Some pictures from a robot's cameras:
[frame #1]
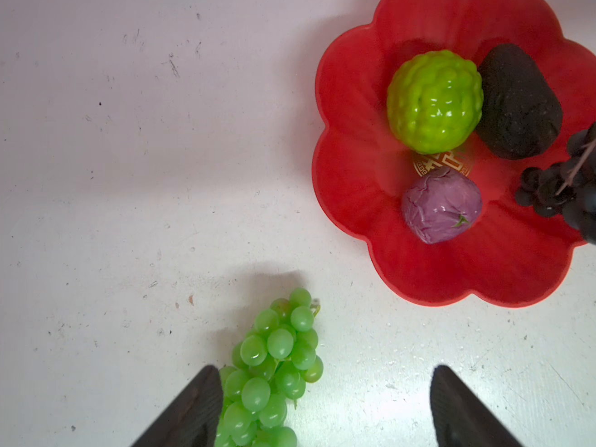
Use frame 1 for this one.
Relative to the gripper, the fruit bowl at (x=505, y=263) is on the right.
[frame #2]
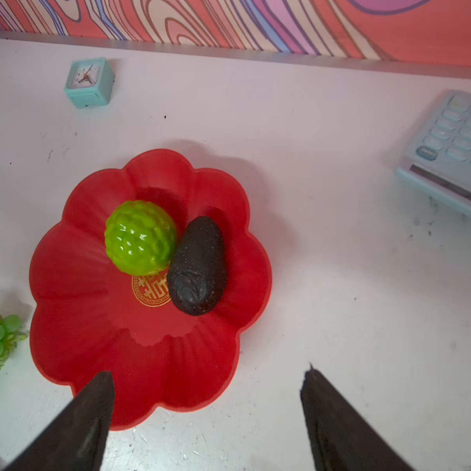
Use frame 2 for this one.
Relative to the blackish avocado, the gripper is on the right.
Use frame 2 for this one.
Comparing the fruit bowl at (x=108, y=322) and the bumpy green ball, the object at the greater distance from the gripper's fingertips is the fruit bowl.
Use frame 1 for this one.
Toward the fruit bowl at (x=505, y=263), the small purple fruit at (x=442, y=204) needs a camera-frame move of 6 cm right, 5 cm down and 3 cm forward.
